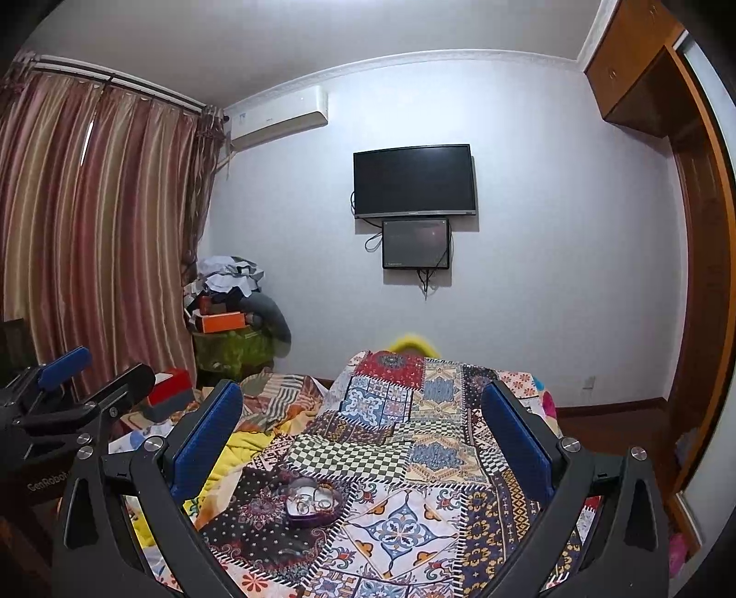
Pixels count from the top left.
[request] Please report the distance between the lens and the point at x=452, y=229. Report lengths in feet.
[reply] 5.2
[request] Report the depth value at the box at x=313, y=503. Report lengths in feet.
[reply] 1.3
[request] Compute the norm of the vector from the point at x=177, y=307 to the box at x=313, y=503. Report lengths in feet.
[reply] 6.0
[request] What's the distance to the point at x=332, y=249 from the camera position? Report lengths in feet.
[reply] 6.0
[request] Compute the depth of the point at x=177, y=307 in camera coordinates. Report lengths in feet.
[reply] 5.6
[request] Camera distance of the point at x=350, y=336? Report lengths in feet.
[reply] 6.2
